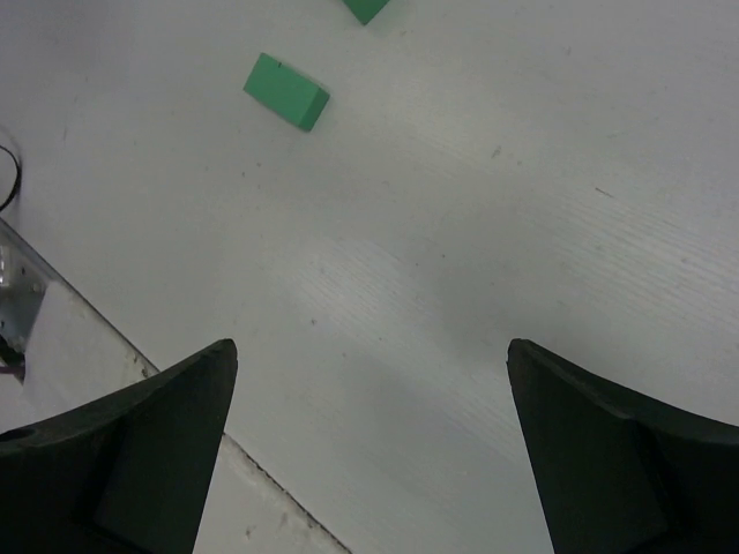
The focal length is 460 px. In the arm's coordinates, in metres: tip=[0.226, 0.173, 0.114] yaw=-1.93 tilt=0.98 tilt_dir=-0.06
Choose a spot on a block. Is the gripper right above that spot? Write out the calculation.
Block: at (285, 91)
Where the gripper would land: (464, 323)
Offset right in the image ≈ -0.116 m
Offset up in the image ≈ 0.153 m
Image right, in the arm's axes = (cos(yaw), sin(yaw)) = (cos(-1.93), sin(-1.93)) = (-0.352, -0.936)
Image up, in the arm's axes = (-sin(yaw), cos(yaw)) = (0.936, -0.352)
Move = offset right × image right + offset up × image up = -0.116 × (-0.352, -0.936) + 0.153 × (0.936, -0.352) = (0.184, 0.055) m
Target = tip + move = (0.226, 0.173) + (0.184, 0.055) = (0.410, 0.228) m
Distance to move = √(0.184² + 0.055²) = 0.192 m
Lined up (within 0.02 m)? 0.192 ≥ 0.02, so no
